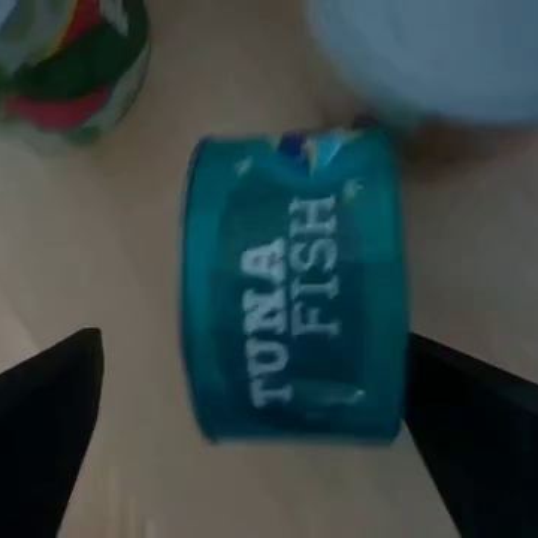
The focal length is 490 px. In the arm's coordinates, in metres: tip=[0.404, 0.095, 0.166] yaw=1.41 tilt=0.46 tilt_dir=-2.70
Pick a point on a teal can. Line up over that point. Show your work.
Teal can: pixel (295, 326)
Spot straight below the gripper: (258, 358)
Error right in the image ≈ 0.013 m
Error up in the image ≈ 0.010 m
Image right, in the arm's axes = (cos(yaw), sin(yaw)) = (cos(1.41), sin(1.41)) = (0.160, 0.987)
Image up, in the arm's axes = (-sin(yaw), cos(yaw)) = (-0.987, 0.160)
Move = error right × image right + error up × image up = 0.013 × (0.160, 0.987) + 0.010 × (-0.987, 0.160) = (-0.008, 0.014) m
Target = tip + move = (0.404, 0.095) + (-0.008, 0.014) = (0.396, 0.109) m
Distance to move = √((-0.008)² + 0.014²) = 0.016 m
Lined up before moving (within 0.02 m)? 0.016 < 0.02, so yes
